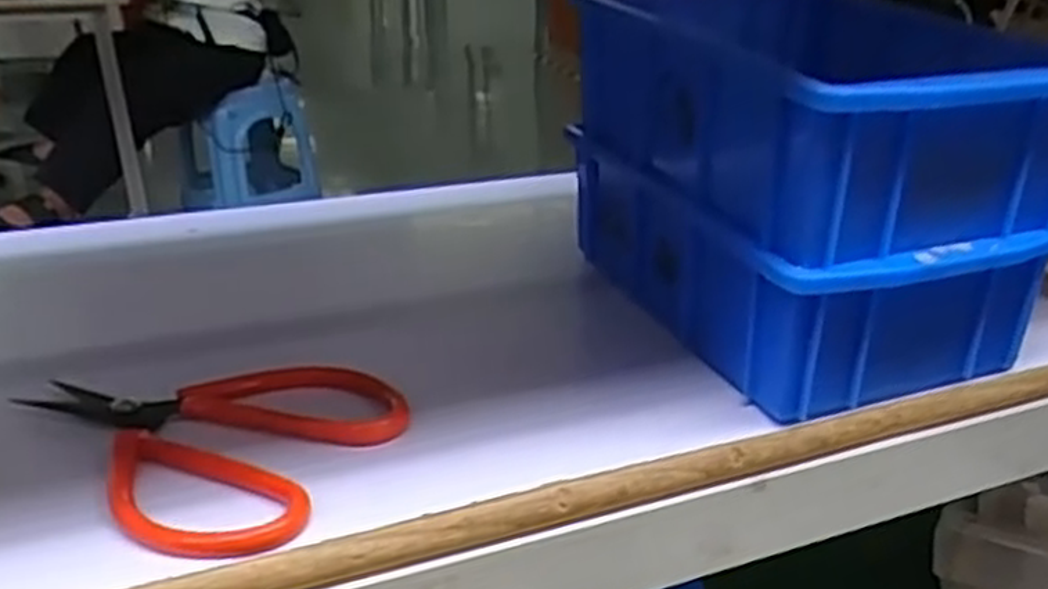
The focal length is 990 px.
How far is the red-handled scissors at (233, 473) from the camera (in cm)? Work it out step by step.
Opposite edges: (14, 403), (381, 379)
Actual size across the view ≈ 12.1 cm
Apparent size = √((381 - 14)² + (403 - 379)²) = 368 px
Distance from the camera = focal length · actual size / apparent size = 990 · 12.1 / 368 = 32.6 cm
